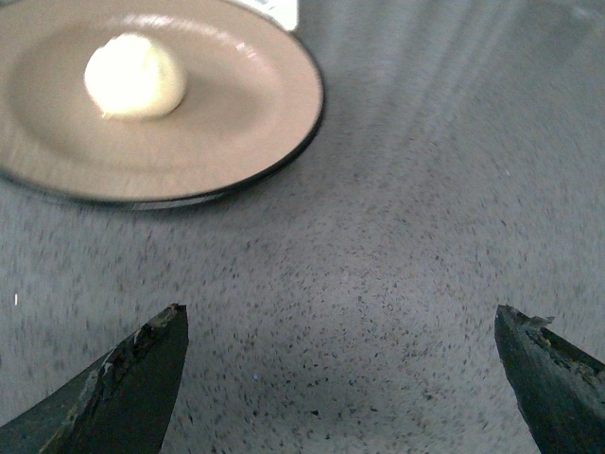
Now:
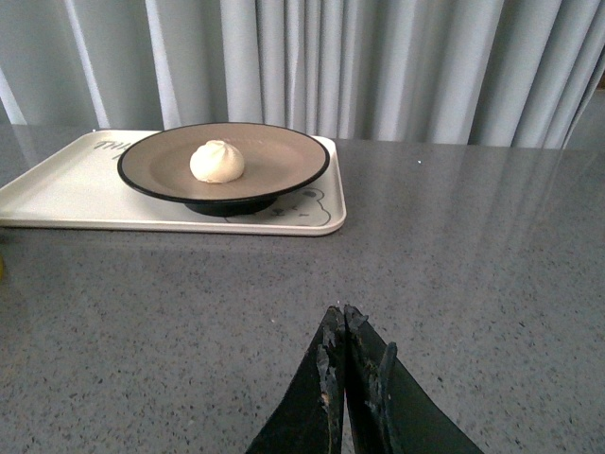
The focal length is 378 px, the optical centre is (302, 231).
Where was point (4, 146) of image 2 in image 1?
out of view
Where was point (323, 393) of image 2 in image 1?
on the gripper
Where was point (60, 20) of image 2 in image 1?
out of view
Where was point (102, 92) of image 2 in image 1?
out of view
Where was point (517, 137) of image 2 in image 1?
out of view
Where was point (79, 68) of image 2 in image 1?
out of view
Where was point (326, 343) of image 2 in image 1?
on the gripper
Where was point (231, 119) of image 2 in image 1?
out of view
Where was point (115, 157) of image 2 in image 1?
out of view
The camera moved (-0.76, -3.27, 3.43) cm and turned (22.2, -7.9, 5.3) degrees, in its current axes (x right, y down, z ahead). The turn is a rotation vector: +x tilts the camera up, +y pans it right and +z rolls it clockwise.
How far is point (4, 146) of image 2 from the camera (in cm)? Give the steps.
Match in image 1: out of view, so can't triangulate
Estimated depth ≈ 58.6 cm
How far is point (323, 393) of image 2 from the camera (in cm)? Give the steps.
Match in image 1: it moves with the camera, so can't triangulate
Estimated depth ≈ 6.8 cm
